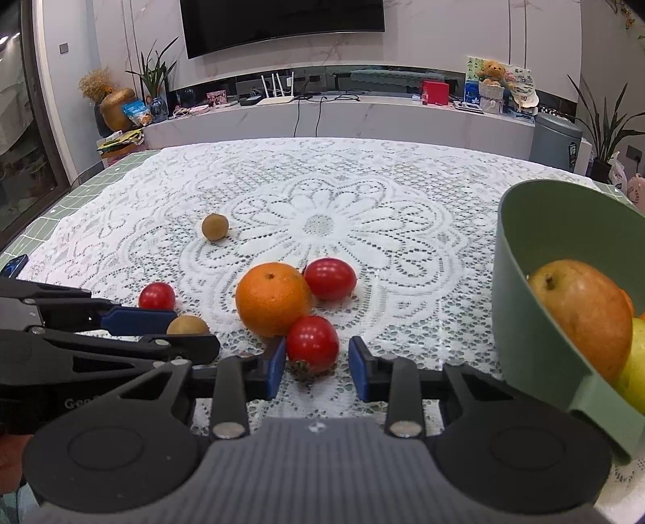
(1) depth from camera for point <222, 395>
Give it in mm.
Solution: 74 mm from the camera.
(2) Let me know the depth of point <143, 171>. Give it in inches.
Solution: I'd estimate 19.7 in.
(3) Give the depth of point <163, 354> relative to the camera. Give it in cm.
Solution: 12.8 cm.
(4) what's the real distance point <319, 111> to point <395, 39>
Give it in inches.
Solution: Roughly 24.3 in.
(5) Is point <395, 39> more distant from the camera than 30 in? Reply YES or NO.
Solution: YES
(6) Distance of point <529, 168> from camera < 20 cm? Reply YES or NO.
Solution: NO
